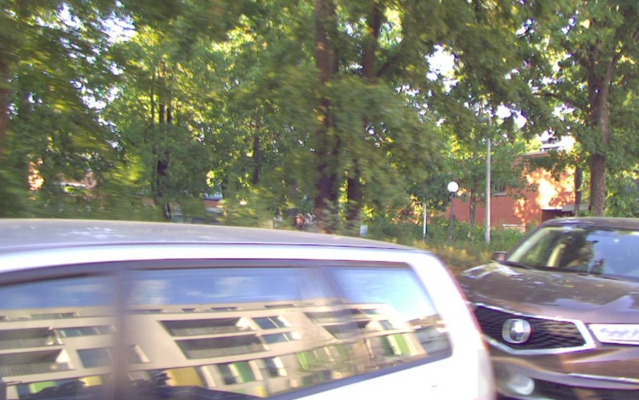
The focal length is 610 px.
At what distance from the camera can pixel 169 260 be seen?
1.78 meters

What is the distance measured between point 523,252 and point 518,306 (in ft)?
5.41

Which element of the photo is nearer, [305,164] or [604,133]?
[305,164]

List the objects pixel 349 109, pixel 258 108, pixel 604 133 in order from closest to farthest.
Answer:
pixel 349 109, pixel 258 108, pixel 604 133

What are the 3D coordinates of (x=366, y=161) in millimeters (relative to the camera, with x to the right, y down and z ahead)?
(607, -492, 8210)

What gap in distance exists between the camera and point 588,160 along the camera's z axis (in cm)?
1559

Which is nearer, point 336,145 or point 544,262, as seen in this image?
point 544,262

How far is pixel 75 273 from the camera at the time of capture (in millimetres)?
1587

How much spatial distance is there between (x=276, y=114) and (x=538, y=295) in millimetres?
5879

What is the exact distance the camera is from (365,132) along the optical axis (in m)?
9.40

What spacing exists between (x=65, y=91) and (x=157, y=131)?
13567 mm

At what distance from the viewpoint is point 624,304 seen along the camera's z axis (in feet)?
14.4

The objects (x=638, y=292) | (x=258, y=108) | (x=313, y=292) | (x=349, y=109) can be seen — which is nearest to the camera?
(x=313, y=292)

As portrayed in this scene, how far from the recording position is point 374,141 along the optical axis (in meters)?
10.4

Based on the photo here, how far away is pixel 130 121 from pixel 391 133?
565 inches

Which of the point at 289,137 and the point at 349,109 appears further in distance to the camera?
the point at 289,137

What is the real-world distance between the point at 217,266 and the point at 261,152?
24185 mm

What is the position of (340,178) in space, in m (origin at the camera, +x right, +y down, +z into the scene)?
(0.33, -0.33, 9.85)

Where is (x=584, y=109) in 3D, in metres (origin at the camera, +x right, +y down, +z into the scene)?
(6.60, -2.17, 15.83)

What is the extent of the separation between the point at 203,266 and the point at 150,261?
19 centimetres

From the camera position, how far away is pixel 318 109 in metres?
8.66

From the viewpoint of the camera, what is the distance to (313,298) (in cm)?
325

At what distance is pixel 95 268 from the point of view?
1653mm
